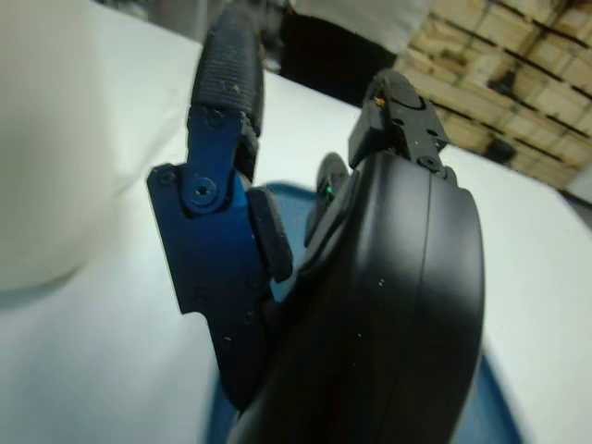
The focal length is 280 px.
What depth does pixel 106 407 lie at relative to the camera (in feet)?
0.367

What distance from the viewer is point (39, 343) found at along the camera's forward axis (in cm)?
12.0

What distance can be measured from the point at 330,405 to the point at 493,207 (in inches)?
16.16

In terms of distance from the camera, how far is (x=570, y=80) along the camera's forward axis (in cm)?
199.5

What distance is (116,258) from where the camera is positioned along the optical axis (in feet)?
0.518

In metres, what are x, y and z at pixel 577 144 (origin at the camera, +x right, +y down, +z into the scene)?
(2.391, -0.593, 2.202)

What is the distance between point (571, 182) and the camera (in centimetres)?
237.2

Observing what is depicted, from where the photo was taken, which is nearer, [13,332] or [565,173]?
[13,332]

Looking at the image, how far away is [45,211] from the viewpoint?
114 mm

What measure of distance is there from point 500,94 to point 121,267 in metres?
2.950

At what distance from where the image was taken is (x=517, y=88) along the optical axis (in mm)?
2163

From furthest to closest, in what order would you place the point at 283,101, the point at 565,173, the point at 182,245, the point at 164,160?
the point at 565,173 → the point at 283,101 → the point at 164,160 → the point at 182,245

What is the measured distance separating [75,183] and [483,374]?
268mm

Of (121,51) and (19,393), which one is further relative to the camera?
(121,51)

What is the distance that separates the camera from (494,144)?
241.7cm

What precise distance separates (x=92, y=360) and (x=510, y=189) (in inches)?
20.79

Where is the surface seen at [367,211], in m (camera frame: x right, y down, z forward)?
(0.019, -0.001, 0.064)

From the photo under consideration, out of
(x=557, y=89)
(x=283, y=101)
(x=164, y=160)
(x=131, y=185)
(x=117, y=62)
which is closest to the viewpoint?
(x=131, y=185)

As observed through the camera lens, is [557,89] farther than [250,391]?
Yes

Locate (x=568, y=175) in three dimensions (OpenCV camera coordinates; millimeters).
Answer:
(2455, -363, 2353)

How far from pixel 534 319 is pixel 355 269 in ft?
0.933

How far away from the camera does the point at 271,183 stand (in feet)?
0.773

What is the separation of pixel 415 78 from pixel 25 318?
9.298 feet
